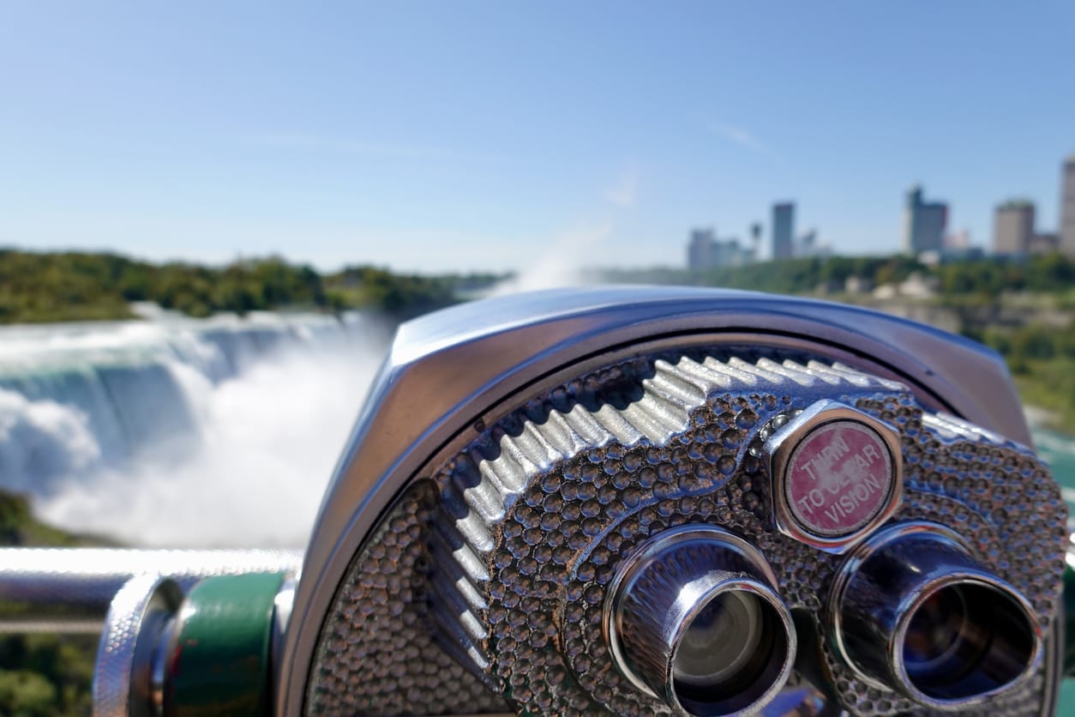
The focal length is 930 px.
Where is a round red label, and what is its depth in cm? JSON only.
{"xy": [837, 479], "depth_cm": 24.4}
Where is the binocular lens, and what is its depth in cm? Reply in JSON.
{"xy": [966, 641], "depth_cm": 26.4}
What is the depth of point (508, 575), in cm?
23.0
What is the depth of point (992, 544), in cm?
26.7
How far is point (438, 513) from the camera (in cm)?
26.7
